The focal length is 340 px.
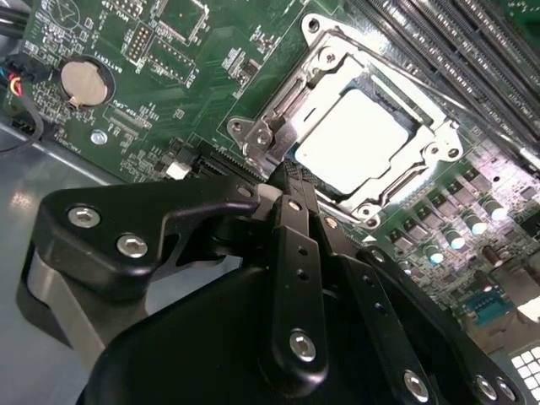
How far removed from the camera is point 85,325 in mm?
64

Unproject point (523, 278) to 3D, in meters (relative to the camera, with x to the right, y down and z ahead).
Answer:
(0.151, 0.045, 0.195)

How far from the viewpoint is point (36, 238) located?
6.8 cm

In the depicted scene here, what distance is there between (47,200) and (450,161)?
0.173m

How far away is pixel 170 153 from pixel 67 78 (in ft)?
0.180

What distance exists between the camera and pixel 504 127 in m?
0.159

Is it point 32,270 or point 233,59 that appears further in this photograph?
point 233,59

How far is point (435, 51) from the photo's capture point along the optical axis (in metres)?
0.140

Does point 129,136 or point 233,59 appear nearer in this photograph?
point 233,59

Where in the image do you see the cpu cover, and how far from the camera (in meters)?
[324, 63], 0.140 meters

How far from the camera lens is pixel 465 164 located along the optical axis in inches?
6.74

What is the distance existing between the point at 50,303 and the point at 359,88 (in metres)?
0.136

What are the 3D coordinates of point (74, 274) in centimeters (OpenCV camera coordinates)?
(-3.9, 1.5, 6.7)

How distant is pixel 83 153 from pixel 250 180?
0.087 metres

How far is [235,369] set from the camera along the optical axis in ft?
0.197

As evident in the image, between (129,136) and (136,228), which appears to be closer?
(136,228)

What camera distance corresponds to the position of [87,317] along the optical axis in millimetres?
63

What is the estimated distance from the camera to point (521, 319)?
0.675 feet
